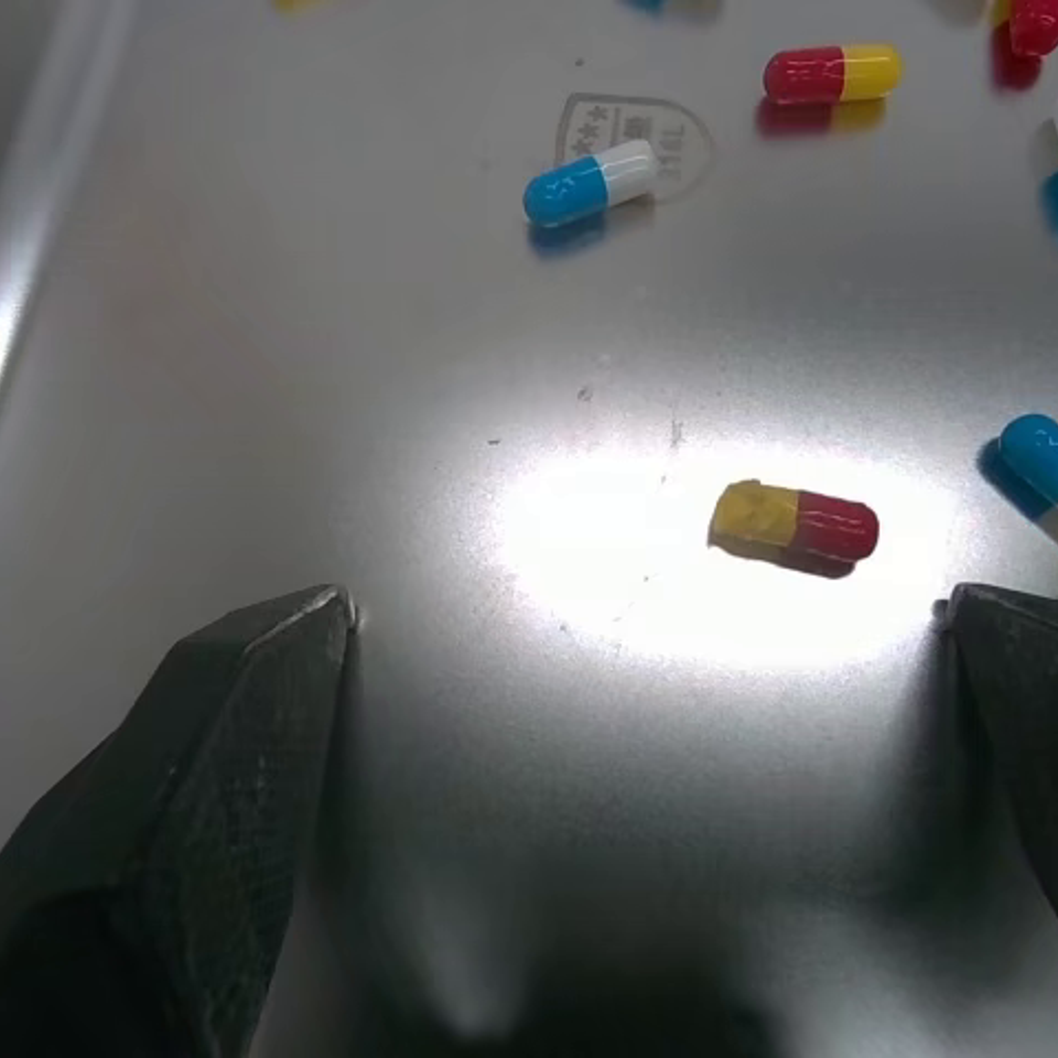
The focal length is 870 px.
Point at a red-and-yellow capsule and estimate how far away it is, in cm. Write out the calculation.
Position in the image: (856, 71)
Edges: (763, 79), (899, 70)
Span in pixels = √((899 − 763)² + (79 − 70)²) = 136 px
True span ≈ 1.9 cm
Depth = focal length × true span ÷ span in pixels = 870 × 1.9 ÷ 136 = 12.2 cm
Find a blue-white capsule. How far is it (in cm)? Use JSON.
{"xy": [1043, 452], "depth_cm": 10.6}
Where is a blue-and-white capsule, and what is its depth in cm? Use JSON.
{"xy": [598, 181], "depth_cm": 11.8}
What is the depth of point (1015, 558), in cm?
11.0
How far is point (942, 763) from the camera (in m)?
0.102
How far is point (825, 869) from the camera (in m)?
0.099
